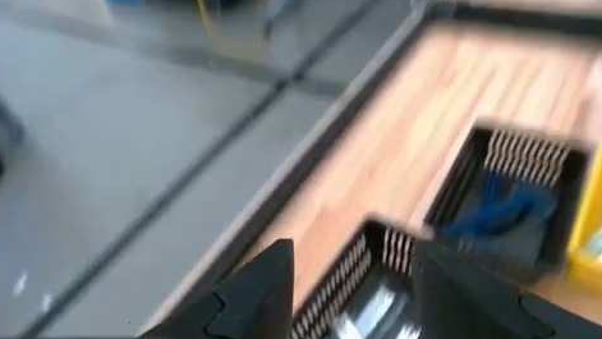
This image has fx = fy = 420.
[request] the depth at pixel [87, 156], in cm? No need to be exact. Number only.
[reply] 218
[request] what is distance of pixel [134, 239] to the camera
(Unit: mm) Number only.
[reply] 1711
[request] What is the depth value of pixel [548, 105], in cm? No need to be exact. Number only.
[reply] 51
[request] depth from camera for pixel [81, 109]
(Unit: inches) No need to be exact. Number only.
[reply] 99
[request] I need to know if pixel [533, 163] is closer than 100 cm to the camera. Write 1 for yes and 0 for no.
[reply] 1
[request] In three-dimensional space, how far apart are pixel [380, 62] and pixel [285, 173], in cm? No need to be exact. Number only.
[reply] 25
